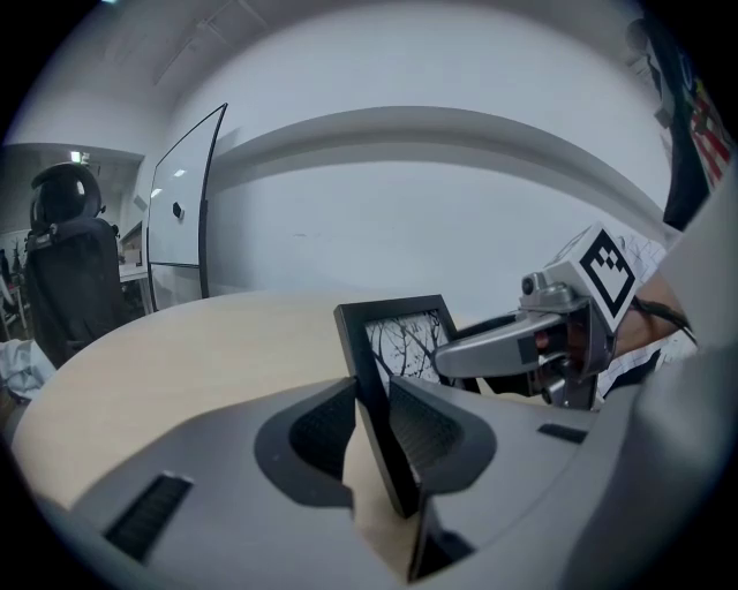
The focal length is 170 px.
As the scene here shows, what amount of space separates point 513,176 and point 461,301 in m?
0.573

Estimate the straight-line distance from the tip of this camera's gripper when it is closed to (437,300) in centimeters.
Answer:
9.2

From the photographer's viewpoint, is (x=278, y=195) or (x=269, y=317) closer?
(x=269, y=317)

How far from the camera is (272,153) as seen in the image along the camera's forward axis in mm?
712

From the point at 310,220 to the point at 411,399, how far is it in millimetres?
838

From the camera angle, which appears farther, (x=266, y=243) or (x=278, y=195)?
(x=266, y=243)

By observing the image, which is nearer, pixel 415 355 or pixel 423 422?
pixel 423 422

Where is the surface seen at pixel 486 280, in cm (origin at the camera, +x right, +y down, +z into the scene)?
(47.9, -5.7, 62.5)

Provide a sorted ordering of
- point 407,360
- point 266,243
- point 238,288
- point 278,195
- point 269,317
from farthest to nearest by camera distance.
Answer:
point 238,288 → point 266,243 → point 278,195 → point 269,317 → point 407,360

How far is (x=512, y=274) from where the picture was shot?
59.0cm

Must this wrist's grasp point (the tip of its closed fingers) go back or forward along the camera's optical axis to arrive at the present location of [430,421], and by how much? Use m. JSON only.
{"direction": "back", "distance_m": 0.035}

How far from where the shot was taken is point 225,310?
0.419 meters

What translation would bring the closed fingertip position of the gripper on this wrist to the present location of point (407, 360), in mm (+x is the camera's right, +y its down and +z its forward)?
(23, -1, 21)

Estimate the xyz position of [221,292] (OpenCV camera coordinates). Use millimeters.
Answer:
(-1072, -17, 1053)

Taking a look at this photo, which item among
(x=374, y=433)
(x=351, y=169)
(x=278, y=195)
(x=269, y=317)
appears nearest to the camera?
(x=374, y=433)

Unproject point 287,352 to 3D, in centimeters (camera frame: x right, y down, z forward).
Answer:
(-14.5, 10.4, 28.8)

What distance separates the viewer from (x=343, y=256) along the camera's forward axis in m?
0.760

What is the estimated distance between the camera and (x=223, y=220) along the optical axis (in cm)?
90.2

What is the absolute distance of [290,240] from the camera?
2.658ft

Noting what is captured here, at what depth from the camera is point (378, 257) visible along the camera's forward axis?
721mm

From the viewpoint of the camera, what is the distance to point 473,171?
54.1 cm

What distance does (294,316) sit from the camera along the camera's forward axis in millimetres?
436

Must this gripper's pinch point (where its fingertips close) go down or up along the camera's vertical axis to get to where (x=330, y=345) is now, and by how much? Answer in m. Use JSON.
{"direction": "down", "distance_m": 0.046}

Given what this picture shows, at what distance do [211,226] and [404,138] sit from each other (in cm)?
133.4

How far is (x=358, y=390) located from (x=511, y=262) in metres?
0.780

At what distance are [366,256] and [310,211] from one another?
1.135 ft

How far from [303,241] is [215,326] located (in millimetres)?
573
